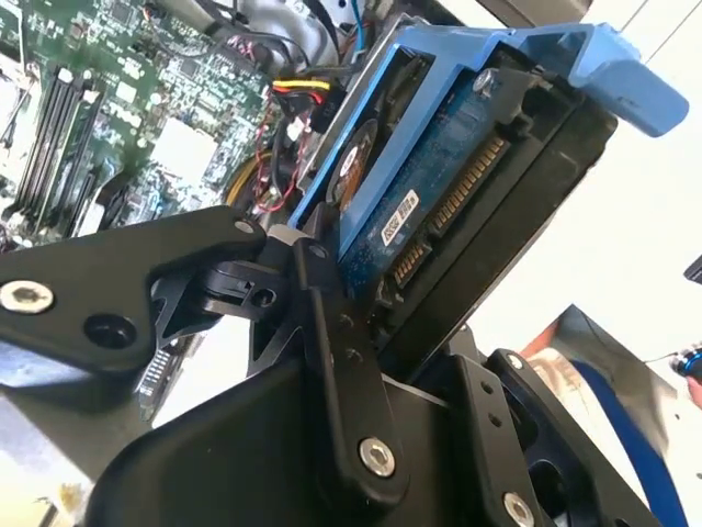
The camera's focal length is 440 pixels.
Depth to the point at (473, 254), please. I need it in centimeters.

approximately 9.5 centimeters

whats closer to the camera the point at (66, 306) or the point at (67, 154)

the point at (66, 306)

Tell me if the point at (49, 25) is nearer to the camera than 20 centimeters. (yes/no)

no

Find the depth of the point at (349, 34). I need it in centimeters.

approximately 27.5 centimeters

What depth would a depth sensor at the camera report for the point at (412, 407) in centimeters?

approximately 8.8 centimeters

